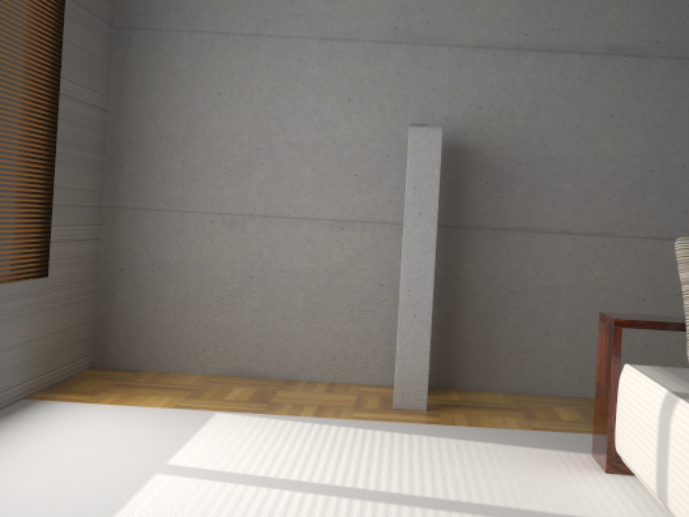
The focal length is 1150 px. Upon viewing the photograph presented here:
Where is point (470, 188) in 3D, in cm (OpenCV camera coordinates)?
(85, -47, 772)

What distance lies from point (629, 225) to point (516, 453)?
253cm

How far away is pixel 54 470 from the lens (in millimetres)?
4853

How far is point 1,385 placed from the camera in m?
6.15

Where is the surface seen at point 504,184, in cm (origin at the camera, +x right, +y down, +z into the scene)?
(108, -50, 771)

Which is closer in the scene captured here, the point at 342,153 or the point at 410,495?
the point at 410,495

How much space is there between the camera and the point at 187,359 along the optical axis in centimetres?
787

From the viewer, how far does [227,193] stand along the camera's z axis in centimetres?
782

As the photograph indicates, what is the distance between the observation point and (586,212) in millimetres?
7687

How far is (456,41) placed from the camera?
7697 millimetres

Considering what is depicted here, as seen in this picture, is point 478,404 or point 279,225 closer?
point 478,404

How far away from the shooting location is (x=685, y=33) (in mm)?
7614

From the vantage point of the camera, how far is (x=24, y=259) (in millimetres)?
7049

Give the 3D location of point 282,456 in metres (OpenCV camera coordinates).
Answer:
(-0.28, 0.91, 5.37)

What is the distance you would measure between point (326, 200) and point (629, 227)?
2042mm

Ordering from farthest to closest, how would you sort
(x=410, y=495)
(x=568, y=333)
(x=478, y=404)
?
1. (x=568, y=333)
2. (x=478, y=404)
3. (x=410, y=495)

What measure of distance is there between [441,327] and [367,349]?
20.6 inches

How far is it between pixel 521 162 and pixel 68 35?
9.93 ft

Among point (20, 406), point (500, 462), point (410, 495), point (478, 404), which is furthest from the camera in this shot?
point (478, 404)

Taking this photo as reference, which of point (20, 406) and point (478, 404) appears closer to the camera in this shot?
point (20, 406)

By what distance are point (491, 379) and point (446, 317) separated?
1.66 feet

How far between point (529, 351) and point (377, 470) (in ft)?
9.22

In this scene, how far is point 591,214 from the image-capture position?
769 centimetres
